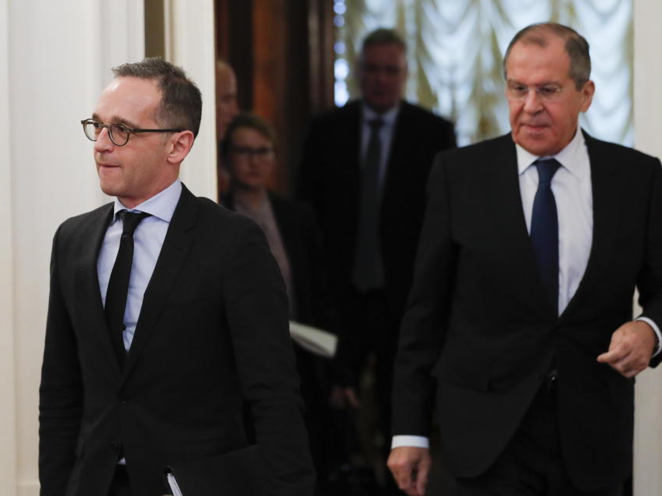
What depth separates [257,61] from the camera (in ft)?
42.3

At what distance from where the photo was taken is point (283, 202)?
28.0 feet

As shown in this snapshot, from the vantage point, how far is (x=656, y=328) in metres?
4.75

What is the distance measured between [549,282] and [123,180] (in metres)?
1.36

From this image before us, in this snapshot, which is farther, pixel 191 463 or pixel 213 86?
pixel 213 86

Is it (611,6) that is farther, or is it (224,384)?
(611,6)

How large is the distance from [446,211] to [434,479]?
18.2 feet

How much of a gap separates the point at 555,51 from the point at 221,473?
1626 millimetres

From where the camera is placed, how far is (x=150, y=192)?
13.0 ft

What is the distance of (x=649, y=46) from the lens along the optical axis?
5.87 m

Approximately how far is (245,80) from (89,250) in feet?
27.7

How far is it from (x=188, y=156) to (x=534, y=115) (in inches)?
41.3

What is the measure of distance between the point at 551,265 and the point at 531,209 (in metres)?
0.18

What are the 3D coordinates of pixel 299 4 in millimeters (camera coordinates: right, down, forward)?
(-217, -1662, 13872)

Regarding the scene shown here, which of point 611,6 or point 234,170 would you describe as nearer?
point 234,170

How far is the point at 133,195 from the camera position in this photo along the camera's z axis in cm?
393

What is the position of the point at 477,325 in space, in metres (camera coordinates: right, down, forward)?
(0.36, 0.19, 4.96)

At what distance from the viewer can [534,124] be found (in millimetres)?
4906

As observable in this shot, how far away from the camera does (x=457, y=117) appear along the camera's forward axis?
14.5 meters

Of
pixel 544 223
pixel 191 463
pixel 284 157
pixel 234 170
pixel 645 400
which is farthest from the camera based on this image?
pixel 284 157

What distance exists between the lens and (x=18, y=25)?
520 centimetres

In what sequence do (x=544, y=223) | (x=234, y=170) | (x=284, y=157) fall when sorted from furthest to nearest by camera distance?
(x=284, y=157) → (x=234, y=170) → (x=544, y=223)

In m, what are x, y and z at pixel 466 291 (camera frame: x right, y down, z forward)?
(0.33, 0.11, 5.00)
